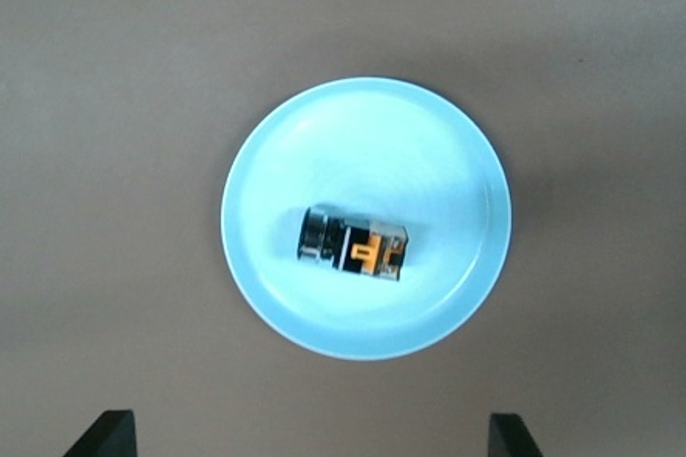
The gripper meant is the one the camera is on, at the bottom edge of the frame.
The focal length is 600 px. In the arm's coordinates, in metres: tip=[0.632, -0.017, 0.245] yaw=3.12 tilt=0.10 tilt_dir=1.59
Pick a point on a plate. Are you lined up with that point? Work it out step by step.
Plate: pixel (297, 145)
Going straight down, the gripper lands at: (331, 257)
Gap right in the picture ~ -0.020 m
Gap up in the picture ~ 0.066 m
Picture right, in the arm's axes = (cos(yaw), sin(yaw)) = (cos(3.12), sin(3.12)) = (-1.000, 0.022)
Picture up, in the arm's axes = (-sin(yaw), cos(yaw)) = (-0.022, -1.000)
Move = gap right * picture right + gap up * picture up = -0.020 * (-1.000, 0.022) + 0.066 * (-0.022, -1.000) = (0.019, -0.066) m
New position = tip + move = (0.632, -0.017) + (0.019, -0.066) = (0.651, -0.083) m
Distance to move = sqrt(0.019**2 + (-0.066)**2) = 0.069 m
Lined up (within 0.02 m)? 0.069 >= 0.02, so no
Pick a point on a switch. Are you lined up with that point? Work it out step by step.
Switch: pixel (354, 249)
Going straight down, the gripper lands at: (331, 257)
Gap right in the picture ~ 0.015 m
Gap up in the picture ~ 0.004 m
Picture right, in the arm's axes = (cos(yaw), sin(yaw)) = (cos(3.12), sin(3.12)) = (-1.000, 0.022)
Picture up, in the arm's axes = (-sin(yaw), cos(yaw)) = (-0.022, -1.000)
Move = gap right * picture right + gap up * picture up = 0.015 * (-1.000, 0.022) + 0.004 * (-0.022, -1.000) = (-0.015, -0.004) m
New position = tip + move = (0.632, -0.017) + (-0.015, -0.004) = (0.617, -0.021) m
Distance to move = sqrt((-0.015)**2 + (-0.004)**2) = 0.016 m
Lined up (within 0.02 m)? 0.016 < 0.02, so yes
